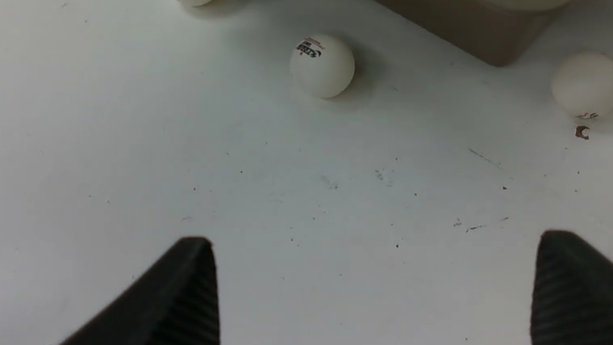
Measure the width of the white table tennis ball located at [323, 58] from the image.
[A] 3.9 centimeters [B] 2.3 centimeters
A
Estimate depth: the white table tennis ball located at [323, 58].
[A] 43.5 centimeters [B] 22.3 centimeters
A
